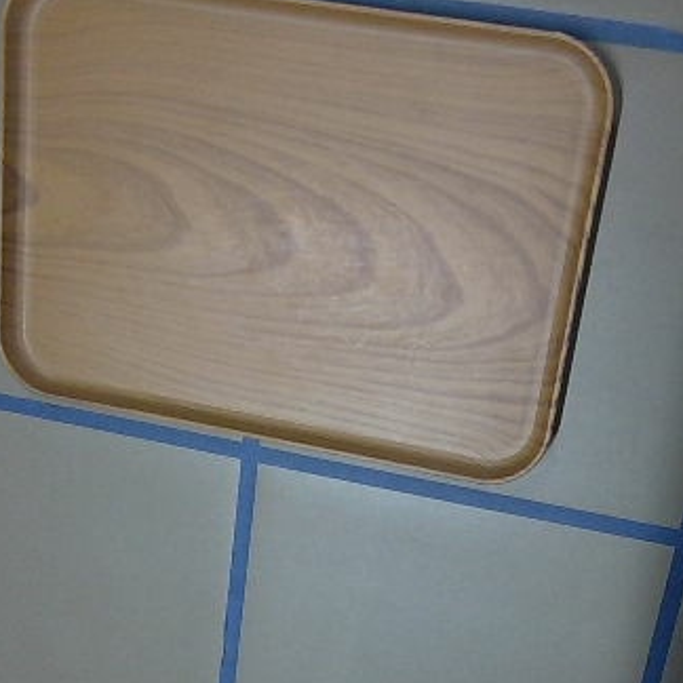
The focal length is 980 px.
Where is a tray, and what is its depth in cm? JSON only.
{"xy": [298, 218], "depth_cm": 49.6}
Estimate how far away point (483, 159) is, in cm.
47.1
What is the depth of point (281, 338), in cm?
51.6
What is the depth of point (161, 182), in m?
0.50
